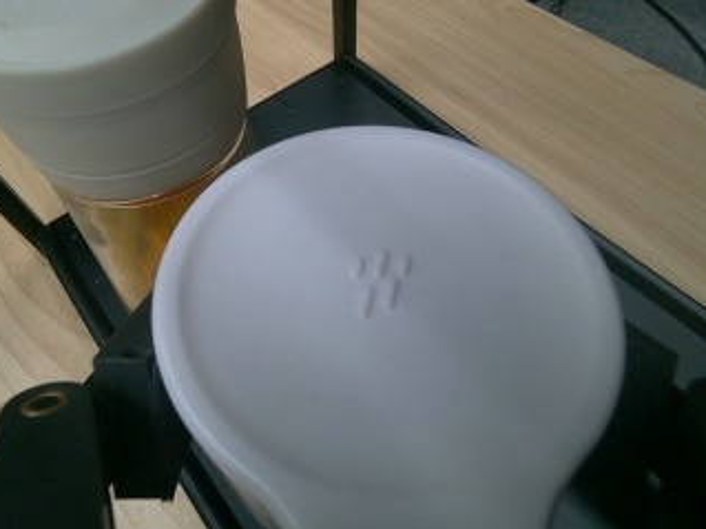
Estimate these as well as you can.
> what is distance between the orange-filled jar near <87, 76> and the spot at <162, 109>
15 millimetres
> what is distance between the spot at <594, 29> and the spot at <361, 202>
1571 millimetres
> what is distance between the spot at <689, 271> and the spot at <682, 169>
65 millimetres
